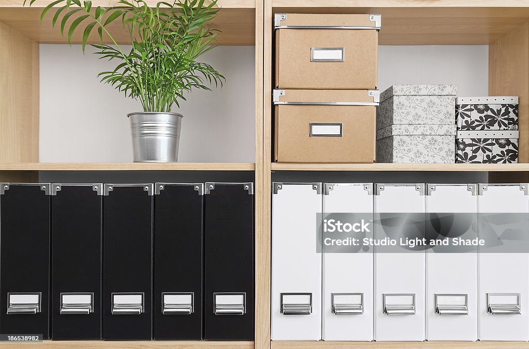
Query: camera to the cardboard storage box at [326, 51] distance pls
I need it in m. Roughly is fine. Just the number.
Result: 1.17
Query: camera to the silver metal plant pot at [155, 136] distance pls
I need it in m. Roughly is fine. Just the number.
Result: 1.20
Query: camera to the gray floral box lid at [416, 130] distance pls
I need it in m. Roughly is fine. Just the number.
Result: 1.25
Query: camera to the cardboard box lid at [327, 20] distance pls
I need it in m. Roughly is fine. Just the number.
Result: 1.17
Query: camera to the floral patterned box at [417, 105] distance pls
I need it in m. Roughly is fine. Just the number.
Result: 1.25
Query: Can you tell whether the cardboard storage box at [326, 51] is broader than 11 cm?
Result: Yes
